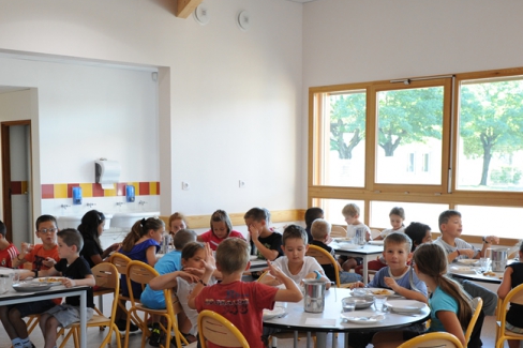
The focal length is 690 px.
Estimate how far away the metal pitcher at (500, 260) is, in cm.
506.2
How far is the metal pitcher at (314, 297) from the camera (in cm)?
357.2
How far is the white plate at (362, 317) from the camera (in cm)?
339.1
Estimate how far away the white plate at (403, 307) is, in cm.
358.2
